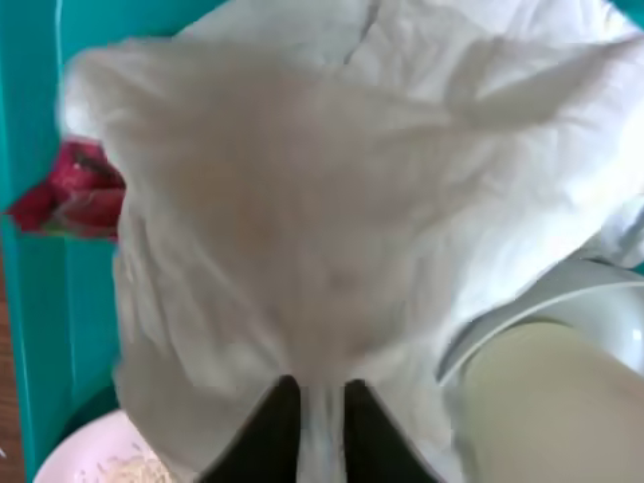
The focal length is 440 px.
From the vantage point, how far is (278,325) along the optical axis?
13.1 centimetres

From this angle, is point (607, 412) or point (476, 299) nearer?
point (607, 412)

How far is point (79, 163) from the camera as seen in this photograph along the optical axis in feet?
0.506

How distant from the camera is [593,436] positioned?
108 mm

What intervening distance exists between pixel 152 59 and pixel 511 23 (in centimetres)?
10.8

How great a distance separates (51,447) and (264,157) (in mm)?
175

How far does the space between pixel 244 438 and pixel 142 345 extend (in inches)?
3.38

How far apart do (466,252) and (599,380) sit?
0.053m

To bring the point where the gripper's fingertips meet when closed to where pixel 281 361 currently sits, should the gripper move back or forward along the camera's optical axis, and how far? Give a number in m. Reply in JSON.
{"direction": "forward", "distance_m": 0.032}

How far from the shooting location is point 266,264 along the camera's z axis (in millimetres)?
135

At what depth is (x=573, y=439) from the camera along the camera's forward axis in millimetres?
110

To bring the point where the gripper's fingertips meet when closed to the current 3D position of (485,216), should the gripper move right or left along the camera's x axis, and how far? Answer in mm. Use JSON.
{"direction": "right", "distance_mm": 49}

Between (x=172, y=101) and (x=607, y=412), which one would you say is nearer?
(x=607, y=412)

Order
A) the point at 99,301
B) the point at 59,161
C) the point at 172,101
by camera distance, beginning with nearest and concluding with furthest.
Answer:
the point at 172,101 < the point at 59,161 < the point at 99,301

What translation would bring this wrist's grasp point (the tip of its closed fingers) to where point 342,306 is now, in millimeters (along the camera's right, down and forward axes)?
(7, -14, 38)

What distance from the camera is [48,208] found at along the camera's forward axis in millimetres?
156

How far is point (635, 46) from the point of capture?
0.394ft

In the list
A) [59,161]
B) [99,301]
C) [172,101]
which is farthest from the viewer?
[99,301]

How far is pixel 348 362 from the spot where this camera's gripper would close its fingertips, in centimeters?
3.5

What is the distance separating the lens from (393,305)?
0.133 meters

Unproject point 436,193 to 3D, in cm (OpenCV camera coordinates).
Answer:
(3.5, -1.4, 13.2)

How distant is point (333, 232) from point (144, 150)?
0.063m

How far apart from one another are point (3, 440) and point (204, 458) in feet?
0.502

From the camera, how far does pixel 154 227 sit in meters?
0.133

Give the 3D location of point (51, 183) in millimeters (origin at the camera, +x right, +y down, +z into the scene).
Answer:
(-97, -21, 156)

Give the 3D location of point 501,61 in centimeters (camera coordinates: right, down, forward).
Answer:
(5.3, -5.3, 12.8)

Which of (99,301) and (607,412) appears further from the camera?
(99,301)
